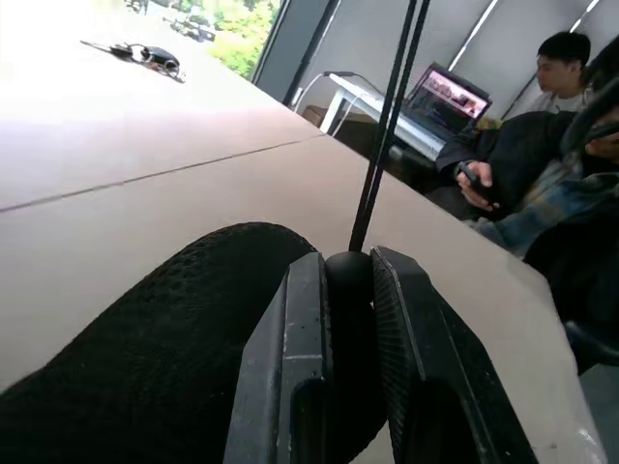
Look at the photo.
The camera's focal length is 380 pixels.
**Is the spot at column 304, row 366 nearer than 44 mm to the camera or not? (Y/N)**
N.

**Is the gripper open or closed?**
The gripper is closed on a dark, rounded item.

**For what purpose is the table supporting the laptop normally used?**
Working and holding items

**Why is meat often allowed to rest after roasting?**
Resting helps the meat to retain its juices when it is carved.

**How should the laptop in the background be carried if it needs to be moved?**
Closed, with both hands

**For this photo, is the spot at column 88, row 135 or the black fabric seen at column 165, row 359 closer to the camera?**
black fabric seen at column 165, row 359

